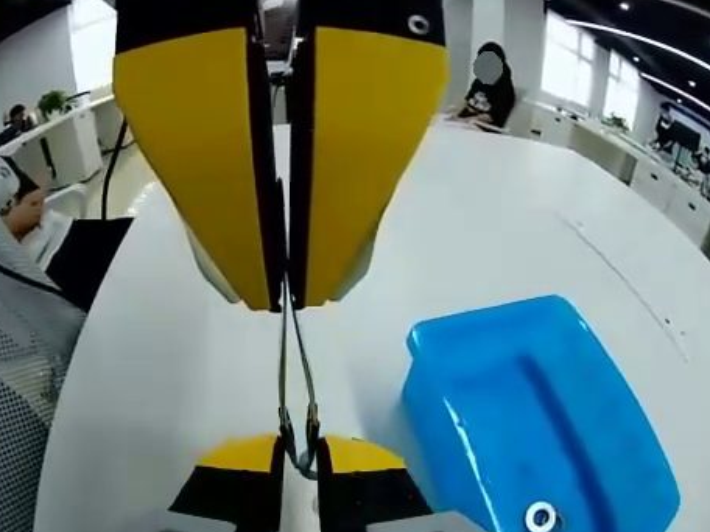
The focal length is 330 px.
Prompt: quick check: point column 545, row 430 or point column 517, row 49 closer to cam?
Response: point column 545, row 430

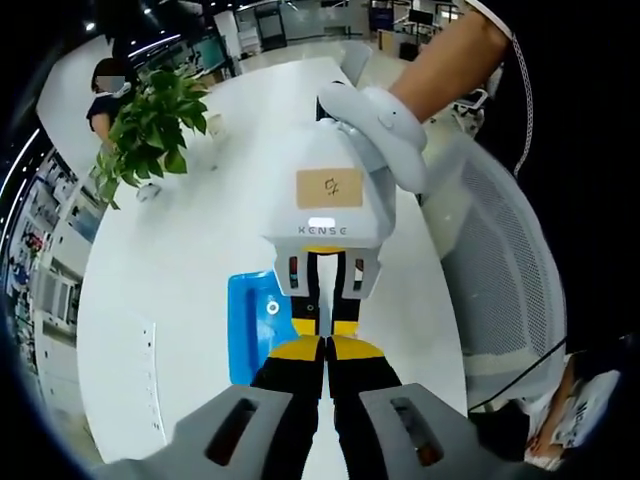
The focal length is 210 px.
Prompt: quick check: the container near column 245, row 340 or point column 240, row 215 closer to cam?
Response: the container near column 245, row 340

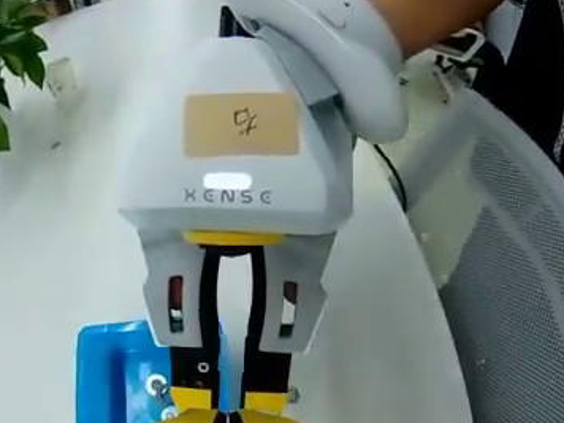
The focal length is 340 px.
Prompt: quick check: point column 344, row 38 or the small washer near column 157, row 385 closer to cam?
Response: point column 344, row 38

